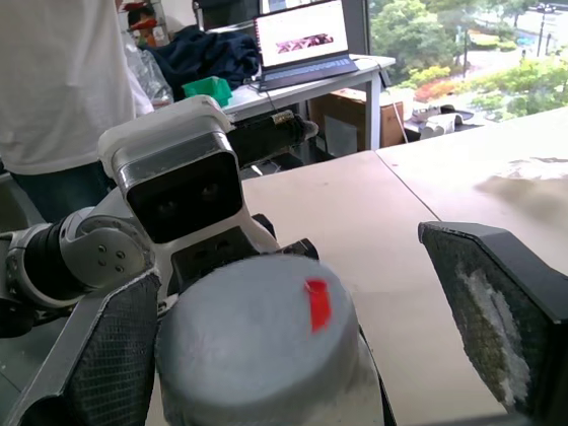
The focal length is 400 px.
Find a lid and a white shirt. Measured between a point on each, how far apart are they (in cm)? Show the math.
Lid: pixel (258, 336), depth ~ 8.5 cm
White shirt: pixel (48, 71), depth ~ 91.8 cm
Offset across the image ~ 63.6 cm
Depth offset = 91.8 - 8.5 = 83.3 cm
Distance = sqrt(offset across the image**2 + depth offset**2) = sqrt(63.6**2 + 83.3**2) = 104.8 cm
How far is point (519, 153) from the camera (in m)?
0.557
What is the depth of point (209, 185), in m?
0.143
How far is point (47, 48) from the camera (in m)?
0.910
